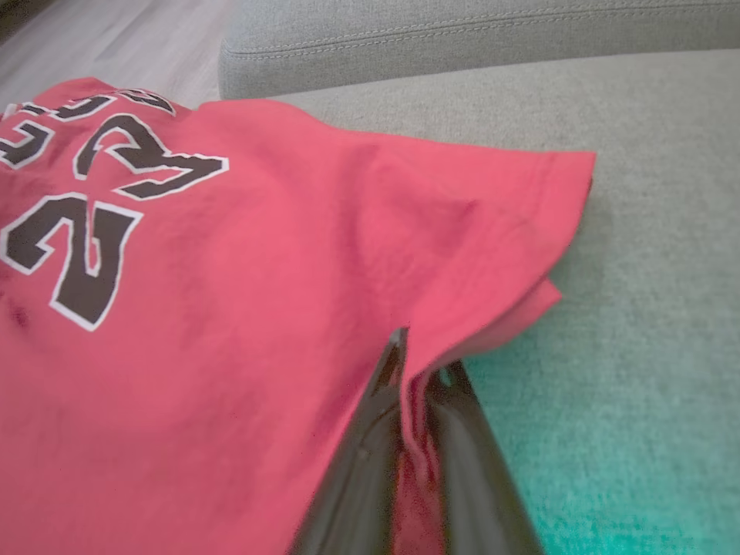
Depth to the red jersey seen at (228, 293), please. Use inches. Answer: ~5.2 in.
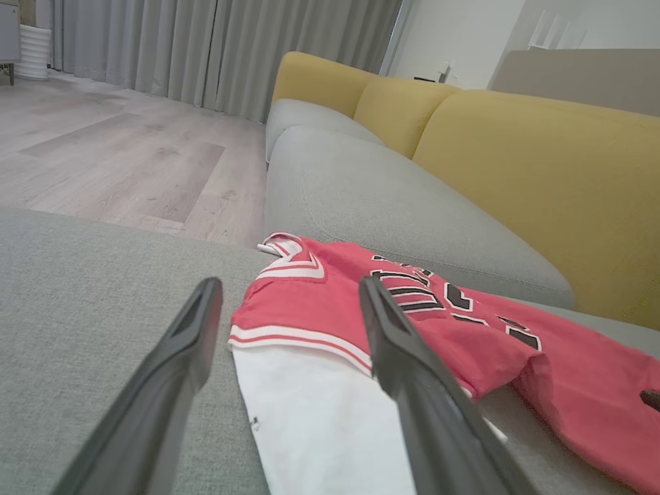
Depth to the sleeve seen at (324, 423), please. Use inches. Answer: ~7.0 in.
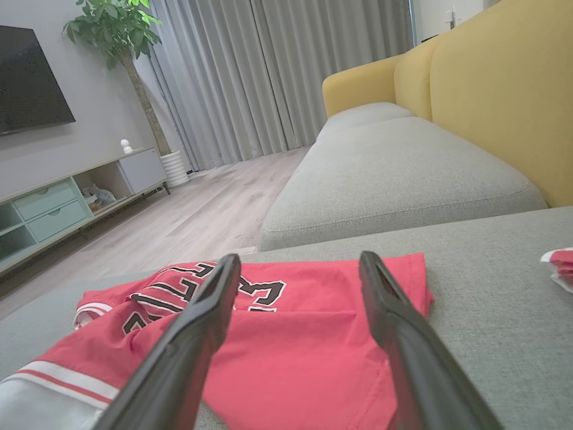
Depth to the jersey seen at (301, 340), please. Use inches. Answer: ~9.2 in.
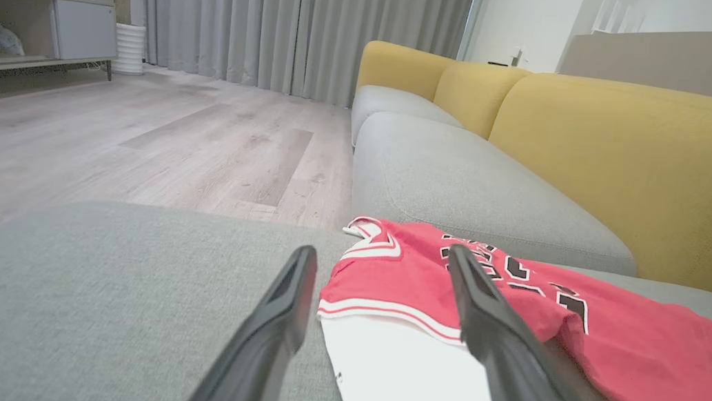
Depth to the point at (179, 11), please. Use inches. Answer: ~125.6 in.
